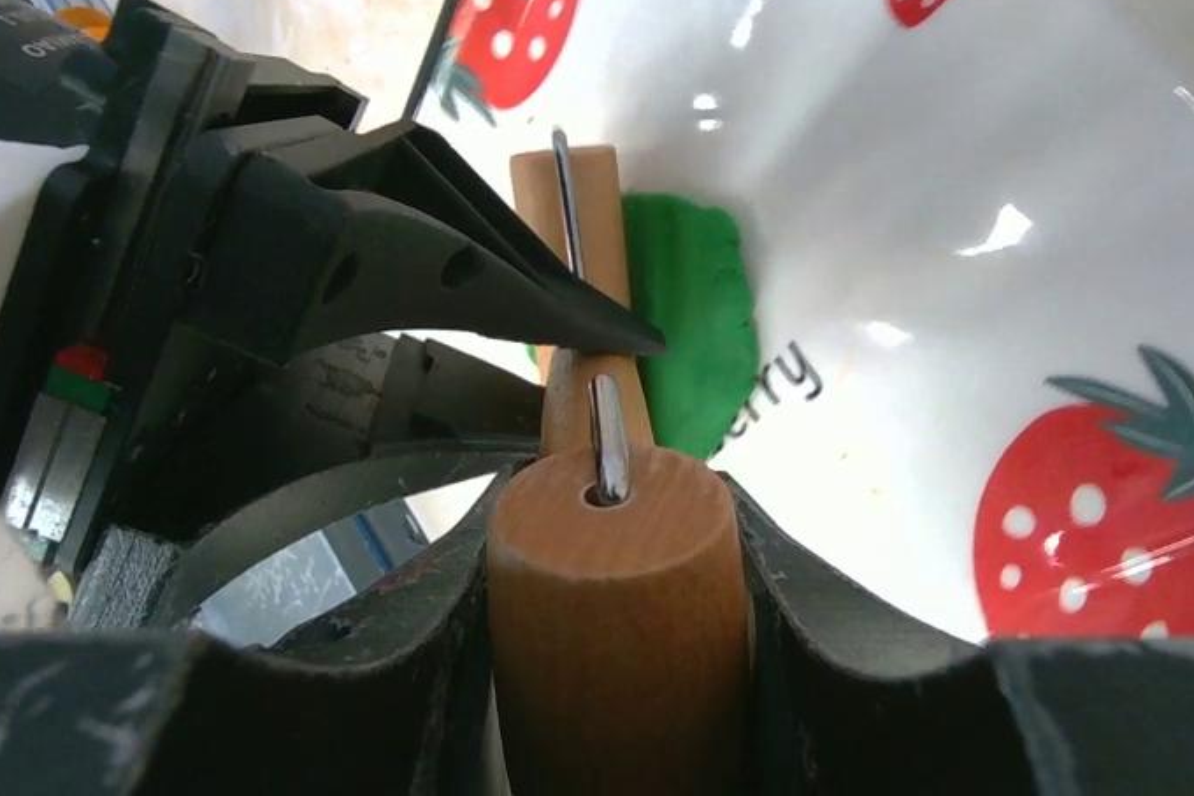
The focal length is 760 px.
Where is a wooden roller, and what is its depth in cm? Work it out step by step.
Position in the image: (617, 598)
Edge pixels: (489, 574), (741, 571)
Apparent size = sqrt((741 - 489)^2 + (574 - 571)^2) = 252 px
Actual size: about 2.9 cm
Distance from the camera = focal length * actual size / apparent size = 760 * 2.9 / 252 = 8.7 cm
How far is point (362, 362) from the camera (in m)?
0.165
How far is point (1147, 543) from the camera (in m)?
0.165
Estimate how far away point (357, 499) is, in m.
0.143
